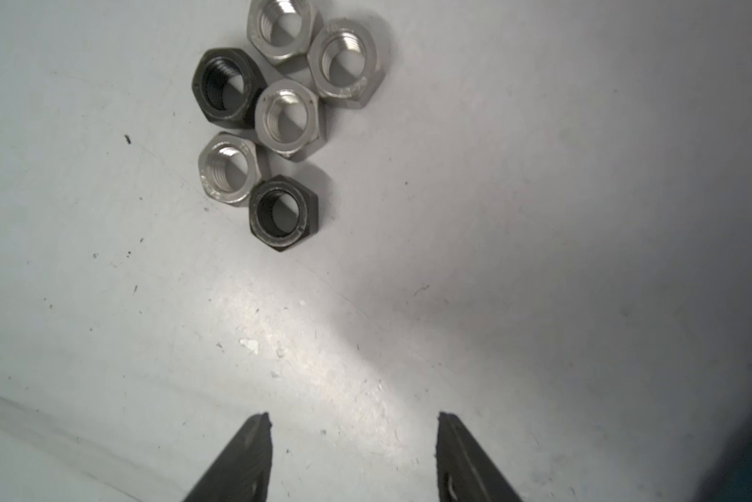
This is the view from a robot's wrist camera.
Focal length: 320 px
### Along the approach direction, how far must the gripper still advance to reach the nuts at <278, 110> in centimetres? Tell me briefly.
About 6.7 centimetres along the axis.

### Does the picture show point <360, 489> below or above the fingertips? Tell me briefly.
In the picture, point <360, 489> is below the fingertips.

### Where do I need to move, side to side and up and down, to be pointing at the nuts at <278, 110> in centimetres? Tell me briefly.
It needs 3.1 centimetres to the left and 7.7 centimetres up.

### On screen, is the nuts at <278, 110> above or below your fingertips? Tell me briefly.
In the image, the nuts at <278, 110> is above the fingertips.

